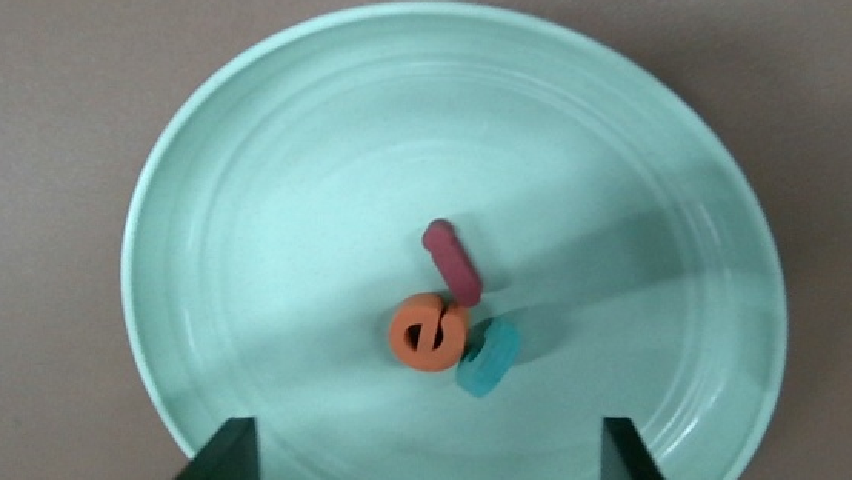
[INFO] end effector aim correction toward the green plate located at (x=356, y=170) (cm): left 2.4, up 7.2
[INFO] forward reach from the gripper tips to the green plate (cm): 2.4
